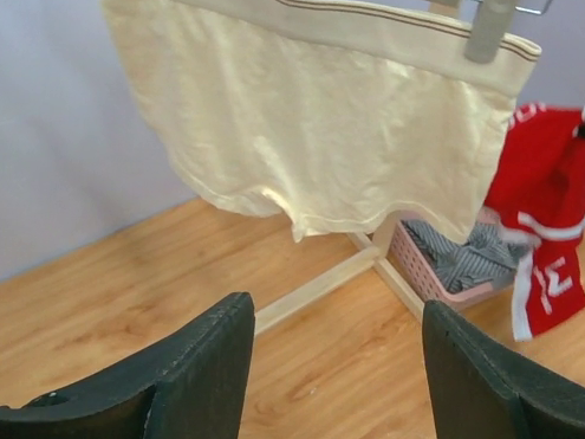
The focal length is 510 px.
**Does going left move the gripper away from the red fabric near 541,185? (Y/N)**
Y

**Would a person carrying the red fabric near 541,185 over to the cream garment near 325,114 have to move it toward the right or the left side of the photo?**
left

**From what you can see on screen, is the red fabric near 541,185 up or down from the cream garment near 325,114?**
down

